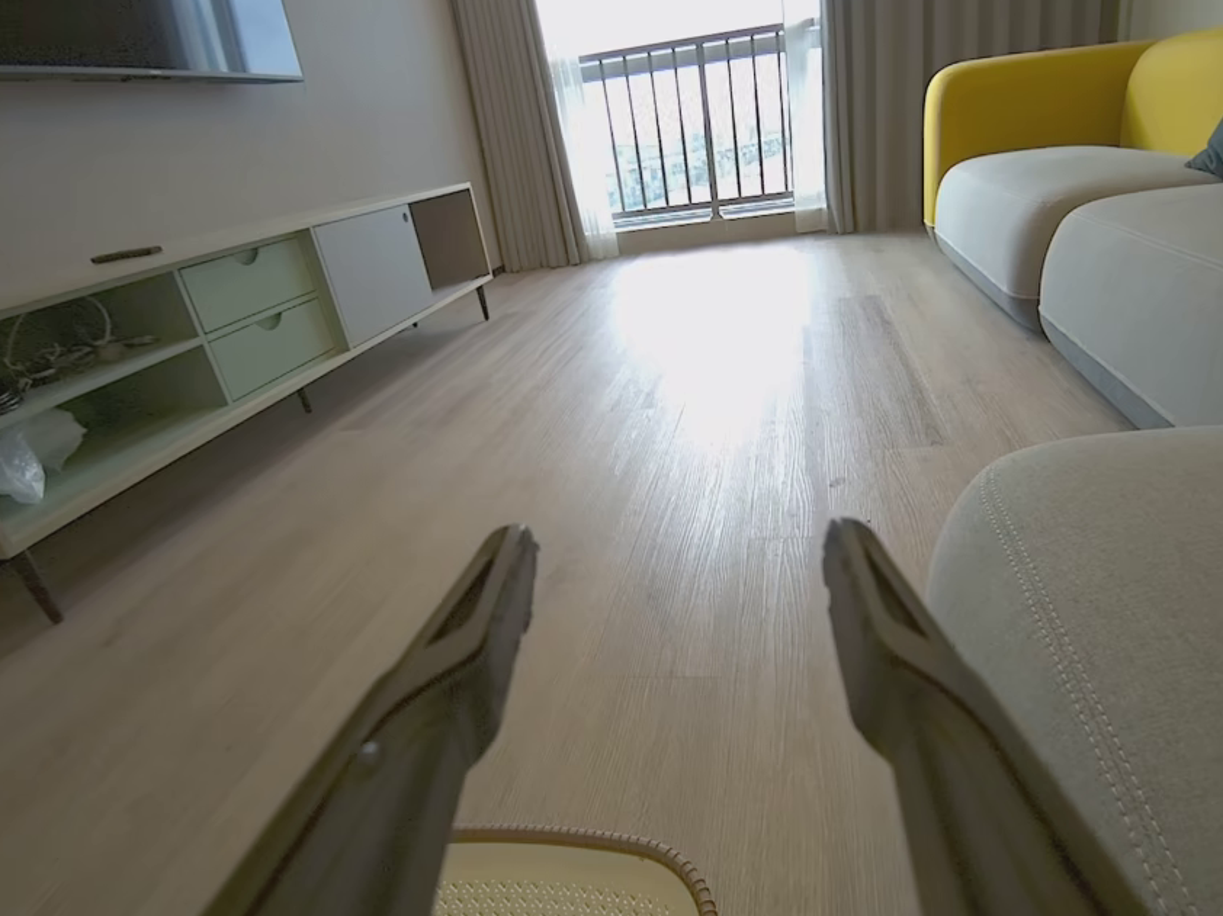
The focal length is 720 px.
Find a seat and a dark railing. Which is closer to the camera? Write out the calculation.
Seat: pixel (1013, 193), depth ≈ 175.3 cm
Dark railing: pixel (690, 96), depth ≈ 351.7 cm
Comparison: 175.3 < 351.7
Answer: seat
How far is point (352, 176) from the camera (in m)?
2.53
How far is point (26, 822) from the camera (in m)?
0.77
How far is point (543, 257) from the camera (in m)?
3.65
